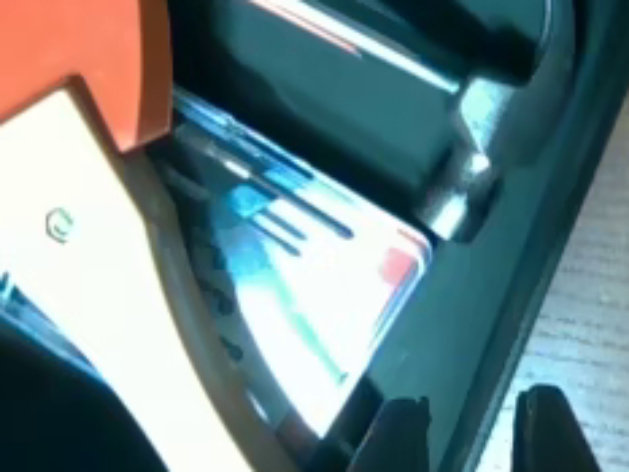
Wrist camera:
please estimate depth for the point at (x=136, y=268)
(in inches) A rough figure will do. approx. 7 in
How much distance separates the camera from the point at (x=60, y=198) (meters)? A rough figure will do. approx. 0.19 m
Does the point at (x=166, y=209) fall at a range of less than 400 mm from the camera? yep
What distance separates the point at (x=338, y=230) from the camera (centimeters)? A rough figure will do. approx. 21 cm
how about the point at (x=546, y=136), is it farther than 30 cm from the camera nope
